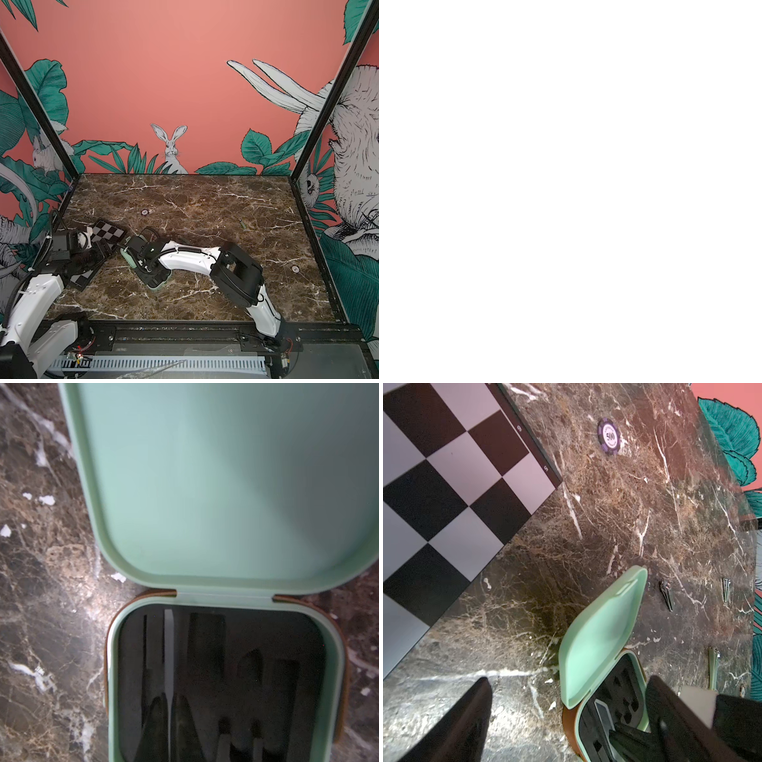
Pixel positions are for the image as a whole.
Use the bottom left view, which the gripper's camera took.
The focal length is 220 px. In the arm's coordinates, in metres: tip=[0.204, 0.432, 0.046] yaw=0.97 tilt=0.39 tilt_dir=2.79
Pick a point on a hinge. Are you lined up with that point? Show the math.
Hinge: pixel (224, 595)
Going straight down, the gripper lands at: (172, 676)
Gap right in the picture ≈ 0.026 m
Gap up in the picture ≈ 0.043 m
Picture right, in the arm's axes = (cos(yaw), sin(yaw)) = (cos(0.97), sin(0.97)) = (0.565, 0.825)
Picture up, in the arm's axes = (-sin(yaw), cos(yaw)) = (-0.825, 0.565)
Move = gap right · picture right + gap up · picture up = 0.026 · (0.565, 0.825) + 0.043 · (-0.825, 0.565) = (-0.021, 0.046) m
New position = tip + move = (0.204, 0.432) + (-0.021, 0.046) = (0.183, 0.478) m
Length of the move = √((-0.021)² + 0.046²) = 0.051 m
Lined up (within 0.02 m)? 0.051 ≥ 0.02, so no
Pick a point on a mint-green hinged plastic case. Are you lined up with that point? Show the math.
Mint-green hinged plastic case: pixel (334, 686)
Going straight down, the gripper lands at: (172, 676)
Gap right in the picture ≈ 0.083 m
Gap up in the picture ≈ 0.000 m
Picture right, in the arm's axes = (cos(yaw), sin(yaw)) = (cos(0.97), sin(0.97)) = (0.565, 0.825)
Picture up, in the arm's axes = (-sin(yaw), cos(yaw)) = (-0.825, 0.565)
Move = gap right · picture right + gap up · picture up = 0.083 · (0.565, 0.825) + 0.000 · (-0.825, 0.565) = (0.047, 0.068) m
New position = tip + move = (0.204, 0.432) + (0.047, 0.068) = (0.251, 0.500) m
Length of the move = √(0.047² + 0.068²) = 0.083 m
Lined up (within 0.02 m)? 0.083 ≥ 0.02, so no
